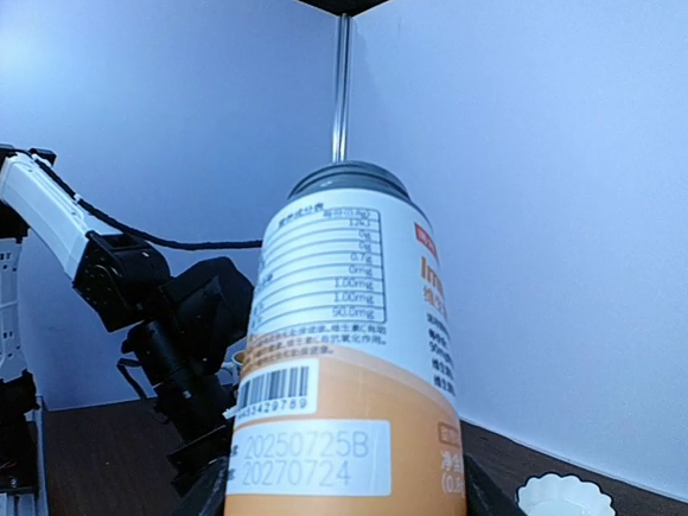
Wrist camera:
1. How far back from the lens is the spot at pixel [43, 67]?
About 21.3 inches.
2. From where the camera stands, is the spot at pixel [348, 126] or the spot at pixel [498, 445] closer?
The spot at pixel [498, 445].
3. Give me the range from the camera to the spot at pixel [517, 416].
About 25.9 inches.
4. What is the true 3D distance from the spot at pixel [43, 67] to the spot at pixel [498, 445]?
About 42.4 inches.
5. What's the range from the camera to the spot at pixel [190, 311]?
About 11.7 inches.
6. How distant is the spot at pixel [367, 184] from the spot at pixel [517, 416]?
About 27.9 inches.
7. Estimate depth: the spot at pixel [367, 184].
About 4.1 inches.
